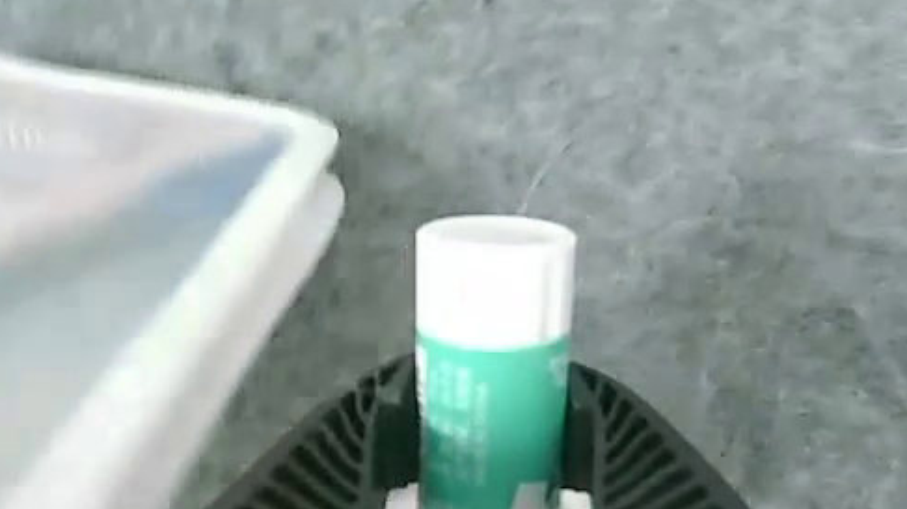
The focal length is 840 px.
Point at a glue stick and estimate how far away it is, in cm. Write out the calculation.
Pixel: (492, 275)
Edge pixels: (421, 455), (559, 456)
Apparent size = √((559 - 421)² + (456 - 455)²) = 138 px
Physical size ≈ 2.1 cm
Distance from the camera = focal length × physical size / apparent size = 840 × 2.1 / 138 = 12.8 cm
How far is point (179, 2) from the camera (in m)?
0.271
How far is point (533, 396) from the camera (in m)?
0.123
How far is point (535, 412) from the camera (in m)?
0.123
